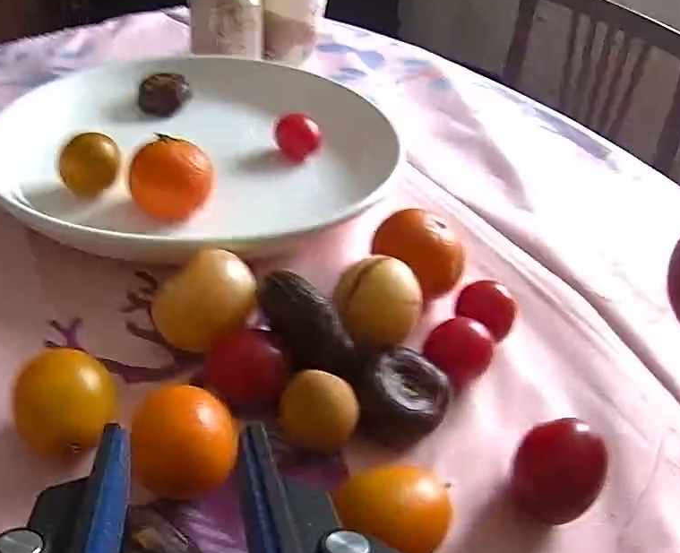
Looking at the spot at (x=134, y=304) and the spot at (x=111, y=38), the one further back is the spot at (x=111, y=38).
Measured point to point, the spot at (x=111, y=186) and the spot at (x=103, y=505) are 24 centimeters apart.
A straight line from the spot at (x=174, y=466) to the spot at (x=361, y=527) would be 6 centimeters long.
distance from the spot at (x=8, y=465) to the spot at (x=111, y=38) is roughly 51 centimeters
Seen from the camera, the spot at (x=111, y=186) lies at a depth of 28 centimeters.
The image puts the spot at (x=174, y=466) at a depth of 16 centimeters.
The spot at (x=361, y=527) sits 15 centimeters from the camera.
